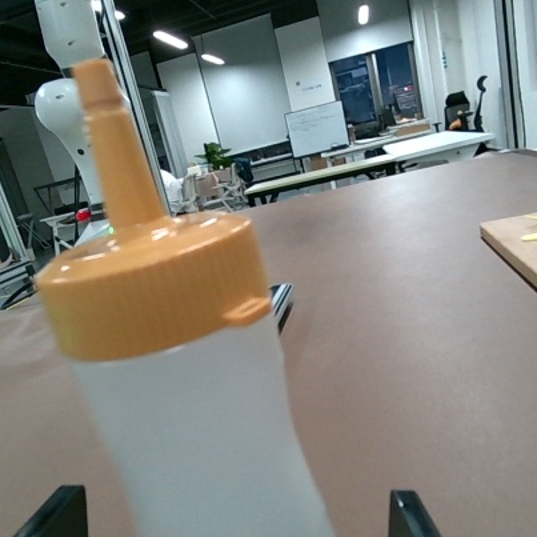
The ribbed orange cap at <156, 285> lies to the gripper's left.
